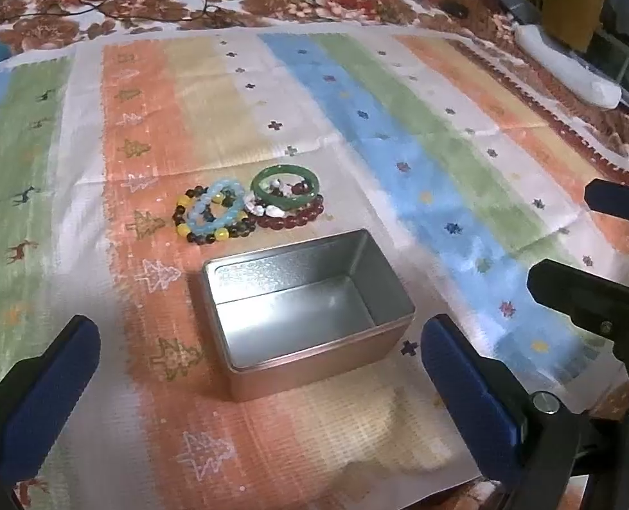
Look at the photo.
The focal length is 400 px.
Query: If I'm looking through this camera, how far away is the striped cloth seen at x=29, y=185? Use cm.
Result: 37.4 cm, roughly.
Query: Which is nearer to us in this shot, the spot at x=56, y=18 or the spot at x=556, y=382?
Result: Should be the spot at x=556, y=382.
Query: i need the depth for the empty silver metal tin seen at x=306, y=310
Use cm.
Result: 34.6 cm, roughly.
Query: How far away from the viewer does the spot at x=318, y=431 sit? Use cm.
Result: Roughly 28.4 cm.
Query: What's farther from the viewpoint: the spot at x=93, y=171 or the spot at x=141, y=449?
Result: The spot at x=93, y=171, I'd say.
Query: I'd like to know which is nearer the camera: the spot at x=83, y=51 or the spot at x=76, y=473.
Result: Looks like the spot at x=76, y=473.
